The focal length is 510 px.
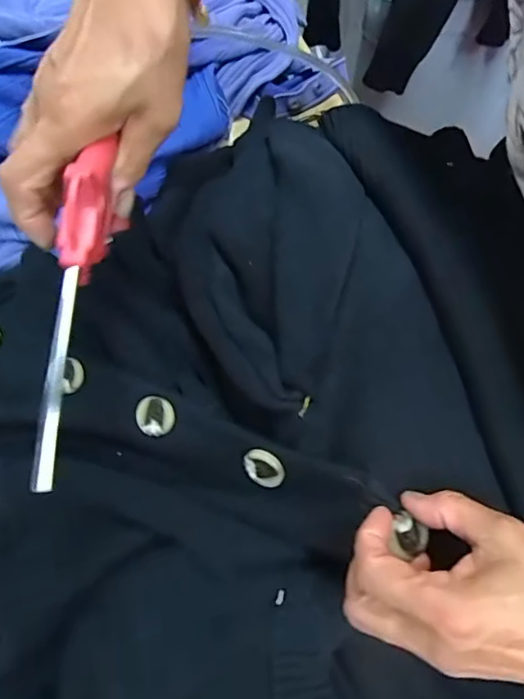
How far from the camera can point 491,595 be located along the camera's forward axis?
0.23 m

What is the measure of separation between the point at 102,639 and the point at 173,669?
0.05 meters

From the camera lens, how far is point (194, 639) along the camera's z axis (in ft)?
1.07

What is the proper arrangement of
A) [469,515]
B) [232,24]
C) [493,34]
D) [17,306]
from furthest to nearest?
[493,34] → [232,24] → [17,306] → [469,515]

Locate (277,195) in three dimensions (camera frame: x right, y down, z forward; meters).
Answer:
(0.010, -0.098, 0.326)

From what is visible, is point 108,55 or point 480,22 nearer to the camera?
point 108,55

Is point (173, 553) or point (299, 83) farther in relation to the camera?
point (299, 83)

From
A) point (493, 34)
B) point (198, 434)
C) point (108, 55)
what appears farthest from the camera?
point (493, 34)

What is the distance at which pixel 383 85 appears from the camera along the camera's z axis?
85.4 centimetres

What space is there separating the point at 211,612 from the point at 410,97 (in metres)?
0.95

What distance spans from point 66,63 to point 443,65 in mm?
898

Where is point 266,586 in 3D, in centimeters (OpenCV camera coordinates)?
(0.3, 15.1, 33.0)

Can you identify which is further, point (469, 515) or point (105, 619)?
point (105, 619)

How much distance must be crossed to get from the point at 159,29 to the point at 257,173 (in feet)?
0.48

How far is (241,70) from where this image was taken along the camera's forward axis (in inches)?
22.71

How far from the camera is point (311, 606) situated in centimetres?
32.6

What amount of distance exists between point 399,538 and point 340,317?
0.425 feet

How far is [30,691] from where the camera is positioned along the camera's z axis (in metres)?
0.33

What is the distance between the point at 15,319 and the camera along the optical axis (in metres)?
0.40

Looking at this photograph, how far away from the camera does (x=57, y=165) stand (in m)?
0.26

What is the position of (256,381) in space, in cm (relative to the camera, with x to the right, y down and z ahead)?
(-0.3, 2.0, 32.0)

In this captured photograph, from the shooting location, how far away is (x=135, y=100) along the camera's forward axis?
24.9 cm

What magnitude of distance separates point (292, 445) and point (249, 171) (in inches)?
8.29
